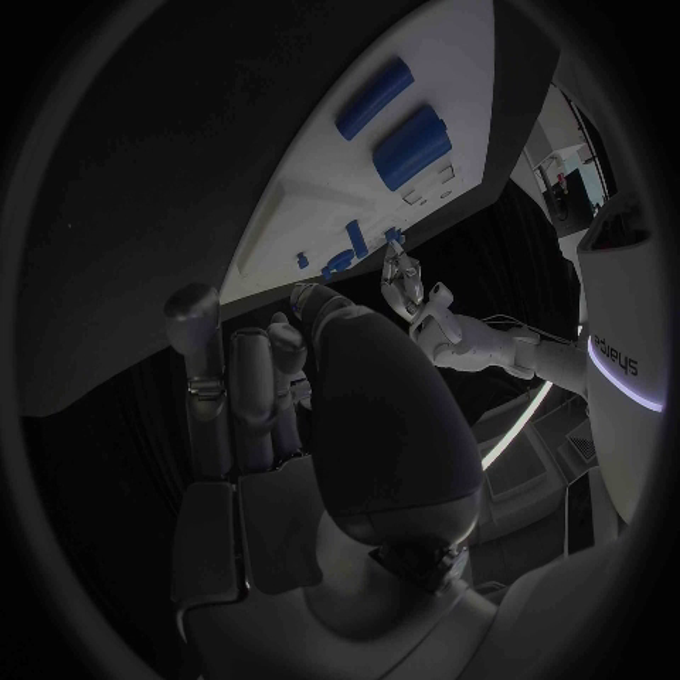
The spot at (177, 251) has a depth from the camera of 12.4 cm.
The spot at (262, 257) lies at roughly 17.8 cm from the camera.
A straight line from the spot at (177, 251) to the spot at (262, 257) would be 8.2 cm long.
